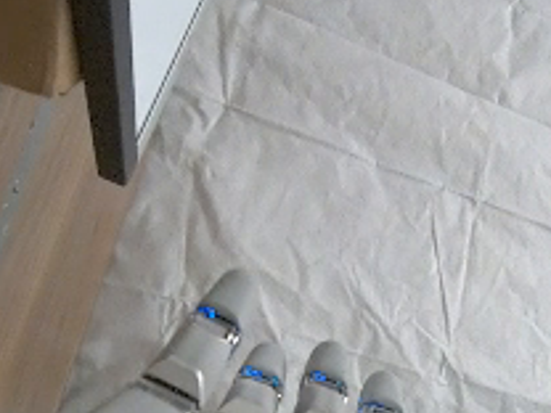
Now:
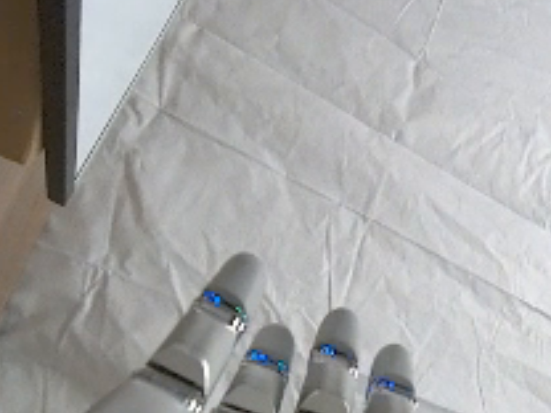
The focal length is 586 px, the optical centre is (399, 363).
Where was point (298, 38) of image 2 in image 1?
out of view
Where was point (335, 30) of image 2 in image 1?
out of view
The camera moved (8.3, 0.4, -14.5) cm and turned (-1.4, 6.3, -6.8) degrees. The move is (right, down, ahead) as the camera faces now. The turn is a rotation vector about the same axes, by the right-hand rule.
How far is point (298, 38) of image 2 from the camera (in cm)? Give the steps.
Match in image 1: out of view, so can't triangulate
Depth by eye ≈ 79.6 cm
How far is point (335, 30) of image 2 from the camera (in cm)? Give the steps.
Match in image 1: out of view, so can't triangulate
Depth by eye ≈ 81.6 cm
